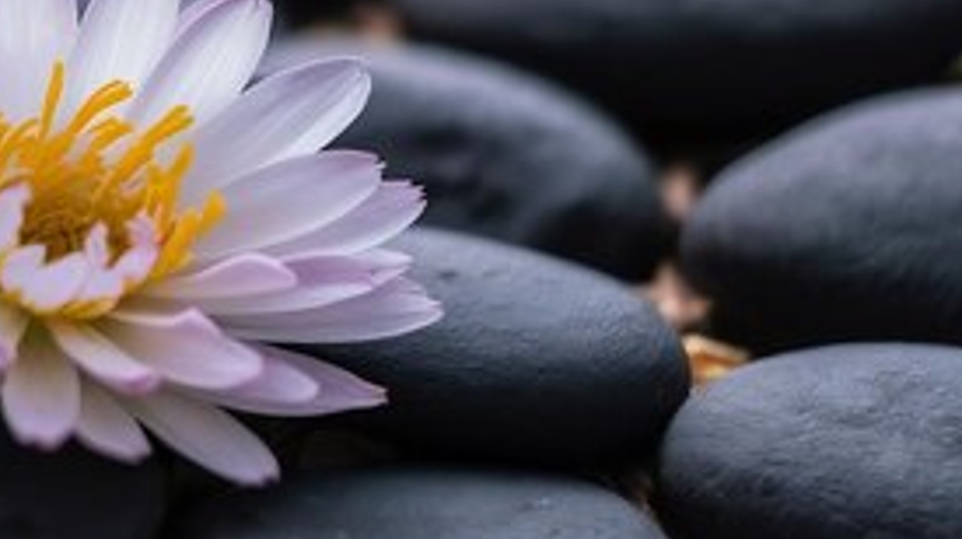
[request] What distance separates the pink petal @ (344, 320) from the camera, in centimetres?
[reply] Depth: 30.0 cm.
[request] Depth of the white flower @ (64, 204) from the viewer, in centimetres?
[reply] The depth is 30.4 cm.
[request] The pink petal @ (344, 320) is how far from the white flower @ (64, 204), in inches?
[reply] 0.9 in
